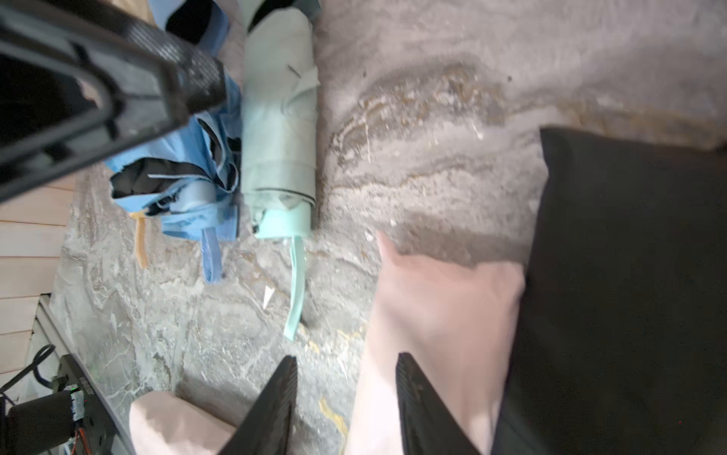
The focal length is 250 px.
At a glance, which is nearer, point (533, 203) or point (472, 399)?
point (472, 399)

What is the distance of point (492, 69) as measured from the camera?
6.01 inches

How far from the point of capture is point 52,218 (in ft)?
1.61

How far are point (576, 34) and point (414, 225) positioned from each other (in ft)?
0.41

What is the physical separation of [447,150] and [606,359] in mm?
117

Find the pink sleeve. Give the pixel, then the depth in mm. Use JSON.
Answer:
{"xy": [441, 315], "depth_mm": 116}

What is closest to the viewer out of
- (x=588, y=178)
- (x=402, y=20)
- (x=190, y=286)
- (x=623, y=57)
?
(x=588, y=178)

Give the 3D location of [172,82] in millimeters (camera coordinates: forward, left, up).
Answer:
(64, 45, 33)

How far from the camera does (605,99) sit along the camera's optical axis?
12.6cm

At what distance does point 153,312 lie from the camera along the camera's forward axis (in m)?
0.31

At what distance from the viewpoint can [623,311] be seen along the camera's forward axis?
0.09 meters

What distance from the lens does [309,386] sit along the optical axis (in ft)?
0.63

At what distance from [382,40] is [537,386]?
0.22 metres

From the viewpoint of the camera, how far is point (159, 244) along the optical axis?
32.0 centimetres

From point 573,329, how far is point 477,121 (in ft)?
0.36

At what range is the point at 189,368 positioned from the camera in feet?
0.87

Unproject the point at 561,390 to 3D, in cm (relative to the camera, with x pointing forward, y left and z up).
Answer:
(9.8, -8.1, -6.0)

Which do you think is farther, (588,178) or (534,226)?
(534,226)
